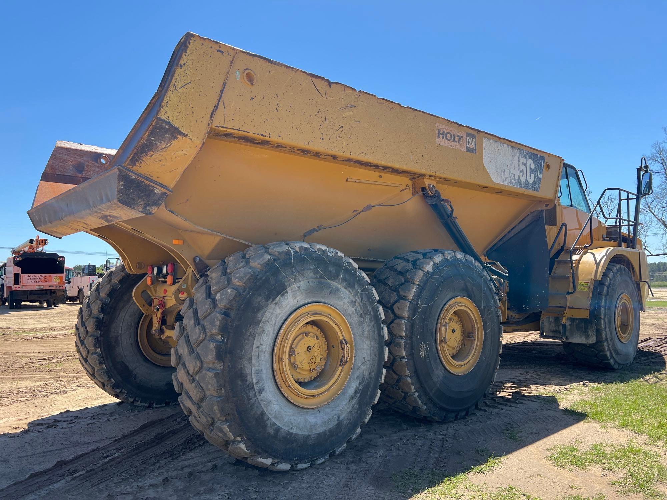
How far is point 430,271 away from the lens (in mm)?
3768

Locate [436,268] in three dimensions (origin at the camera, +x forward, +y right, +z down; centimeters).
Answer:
(383, 82, 14)

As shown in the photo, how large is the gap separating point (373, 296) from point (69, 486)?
218 centimetres

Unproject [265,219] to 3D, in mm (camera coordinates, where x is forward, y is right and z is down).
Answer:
(3633, -514, -233)

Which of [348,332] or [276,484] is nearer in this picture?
[276,484]

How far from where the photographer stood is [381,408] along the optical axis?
420 cm

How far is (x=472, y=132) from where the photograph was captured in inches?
170

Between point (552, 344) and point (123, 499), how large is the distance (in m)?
8.16

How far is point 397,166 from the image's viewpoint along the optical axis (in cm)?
364

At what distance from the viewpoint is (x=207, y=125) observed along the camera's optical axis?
8.79 feet

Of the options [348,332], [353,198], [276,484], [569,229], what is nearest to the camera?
[276,484]

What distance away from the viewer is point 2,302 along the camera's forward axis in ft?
78.5

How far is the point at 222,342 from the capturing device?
2.62 meters

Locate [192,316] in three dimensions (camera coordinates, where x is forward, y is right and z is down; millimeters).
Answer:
(2742, -804, 379)

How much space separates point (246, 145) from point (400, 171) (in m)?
1.29

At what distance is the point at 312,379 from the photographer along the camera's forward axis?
3137 millimetres

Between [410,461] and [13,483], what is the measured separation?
7.95 ft

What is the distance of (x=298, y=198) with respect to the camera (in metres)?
3.61

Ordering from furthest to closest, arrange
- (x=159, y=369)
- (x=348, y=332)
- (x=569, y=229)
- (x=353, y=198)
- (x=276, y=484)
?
(x=569, y=229) > (x=159, y=369) > (x=353, y=198) > (x=348, y=332) > (x=276, y=484)

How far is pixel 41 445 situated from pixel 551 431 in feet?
12.5

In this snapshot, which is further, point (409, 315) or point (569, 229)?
point (569, 229)

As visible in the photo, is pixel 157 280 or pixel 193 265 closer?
pixel 193 265

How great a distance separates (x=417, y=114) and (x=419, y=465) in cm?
252
